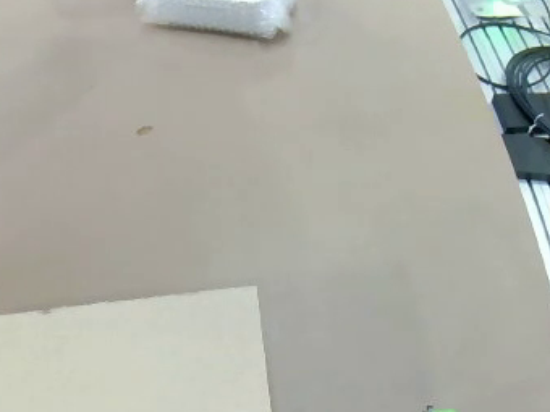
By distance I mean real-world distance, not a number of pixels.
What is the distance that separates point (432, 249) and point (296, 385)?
0.556ft

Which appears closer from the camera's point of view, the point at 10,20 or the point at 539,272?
the point at 539,272

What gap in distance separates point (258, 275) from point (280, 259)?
0.080ft

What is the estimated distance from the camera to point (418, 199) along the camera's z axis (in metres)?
0.53

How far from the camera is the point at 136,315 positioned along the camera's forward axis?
35.6 centimetres

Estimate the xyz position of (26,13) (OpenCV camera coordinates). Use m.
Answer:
(-0.328, -0.268, 0.714)

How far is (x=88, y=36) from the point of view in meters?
0.67

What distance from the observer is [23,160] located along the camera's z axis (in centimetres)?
57.6

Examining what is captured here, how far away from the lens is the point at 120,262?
1.664 ft

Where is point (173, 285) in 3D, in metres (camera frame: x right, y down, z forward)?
(-0.087, 0.068, 0.493)

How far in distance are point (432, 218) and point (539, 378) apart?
0.17m

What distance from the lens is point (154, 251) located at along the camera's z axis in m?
0.51

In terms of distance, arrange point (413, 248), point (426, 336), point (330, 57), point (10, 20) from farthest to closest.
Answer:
point (10, 20), point (330, 57), point (413, 248), point (426, 336)

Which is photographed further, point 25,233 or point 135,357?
point 25,233

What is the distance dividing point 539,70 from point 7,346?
79.1cm

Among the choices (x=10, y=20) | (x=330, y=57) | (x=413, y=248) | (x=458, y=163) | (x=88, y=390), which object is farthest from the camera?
(x=10, y=20)

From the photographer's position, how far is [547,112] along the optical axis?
74.8 centimetres

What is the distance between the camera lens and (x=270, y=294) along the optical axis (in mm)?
485

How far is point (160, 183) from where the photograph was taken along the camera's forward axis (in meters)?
0.55

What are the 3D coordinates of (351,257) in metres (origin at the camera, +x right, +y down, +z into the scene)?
(0.067, 0.044, 0.501)

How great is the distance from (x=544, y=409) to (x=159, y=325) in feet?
1.03

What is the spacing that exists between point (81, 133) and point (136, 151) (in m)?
0.07

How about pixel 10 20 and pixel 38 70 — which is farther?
pixel 10 20
